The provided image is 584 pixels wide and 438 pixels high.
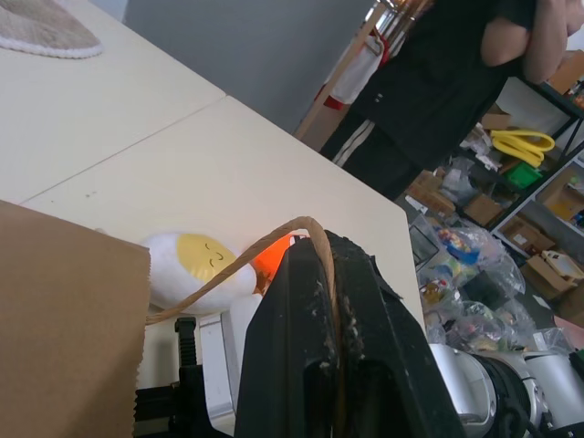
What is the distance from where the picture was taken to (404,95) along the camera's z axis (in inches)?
35.86

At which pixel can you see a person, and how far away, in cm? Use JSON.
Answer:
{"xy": [437, 82], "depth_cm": 89.0}

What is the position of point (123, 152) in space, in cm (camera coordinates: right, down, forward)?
(-17.2, -7.0, 36.8)

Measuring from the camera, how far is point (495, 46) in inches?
33.09

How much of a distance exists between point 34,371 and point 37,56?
1.436 feet

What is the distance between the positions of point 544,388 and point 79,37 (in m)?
0.631

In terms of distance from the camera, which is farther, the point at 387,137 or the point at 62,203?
the point at 387,137

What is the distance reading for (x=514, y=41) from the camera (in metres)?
0.826

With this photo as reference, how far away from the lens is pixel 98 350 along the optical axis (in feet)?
0.397

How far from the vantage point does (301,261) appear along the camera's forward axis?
0.076 m

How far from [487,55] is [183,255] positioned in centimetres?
91.8

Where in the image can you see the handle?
(227,274)

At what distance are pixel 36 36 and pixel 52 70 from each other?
0.187 ft

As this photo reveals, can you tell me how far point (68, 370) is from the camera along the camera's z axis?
0.365ft

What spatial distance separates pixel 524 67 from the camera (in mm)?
870

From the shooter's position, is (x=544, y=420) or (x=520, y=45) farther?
(x=520, y=45)

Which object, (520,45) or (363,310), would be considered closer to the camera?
(363,310)

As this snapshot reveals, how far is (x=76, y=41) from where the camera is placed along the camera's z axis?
1.513 feet

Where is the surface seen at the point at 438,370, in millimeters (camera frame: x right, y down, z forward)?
(25, 25, 61)
